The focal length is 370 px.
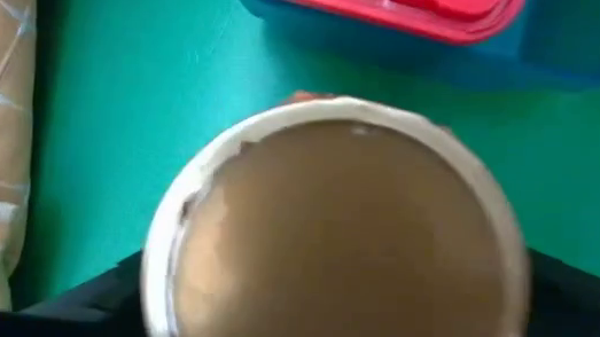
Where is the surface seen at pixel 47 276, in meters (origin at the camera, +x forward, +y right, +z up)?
(0.166, -0.117, -0.050)

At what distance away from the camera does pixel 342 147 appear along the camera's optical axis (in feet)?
0.18

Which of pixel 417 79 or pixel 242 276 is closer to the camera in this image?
pixel 242 276

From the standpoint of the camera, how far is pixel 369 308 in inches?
2.23

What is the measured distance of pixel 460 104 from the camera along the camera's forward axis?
0.551 ft

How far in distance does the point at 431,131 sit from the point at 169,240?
0.04m

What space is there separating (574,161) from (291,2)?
0.16 metres

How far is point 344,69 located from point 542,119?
0.09 m

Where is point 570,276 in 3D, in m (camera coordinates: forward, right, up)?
(0.070, 0.051, -0.020)

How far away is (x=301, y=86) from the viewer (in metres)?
0.17

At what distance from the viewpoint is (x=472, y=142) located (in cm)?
16.9

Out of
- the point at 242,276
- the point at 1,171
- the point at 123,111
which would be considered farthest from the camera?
the point at 123,111

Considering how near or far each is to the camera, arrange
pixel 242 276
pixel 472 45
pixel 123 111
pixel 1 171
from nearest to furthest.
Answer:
pixel 242 276
pixel 472 45
pixel 1 171
pixel 123 111

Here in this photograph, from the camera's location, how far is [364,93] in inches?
6.57

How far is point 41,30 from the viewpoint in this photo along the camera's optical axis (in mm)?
160

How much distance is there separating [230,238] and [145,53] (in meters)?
0.14

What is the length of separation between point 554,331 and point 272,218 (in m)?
0.06

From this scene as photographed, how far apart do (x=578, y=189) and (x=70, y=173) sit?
23.2cm

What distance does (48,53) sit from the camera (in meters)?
0.16

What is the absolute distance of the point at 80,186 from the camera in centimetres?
16.5

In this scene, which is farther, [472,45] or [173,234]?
[472,45]

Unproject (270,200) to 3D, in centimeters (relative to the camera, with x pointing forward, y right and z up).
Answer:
(5.6, -0.5, -0.5)

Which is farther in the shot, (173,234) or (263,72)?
(263,72)
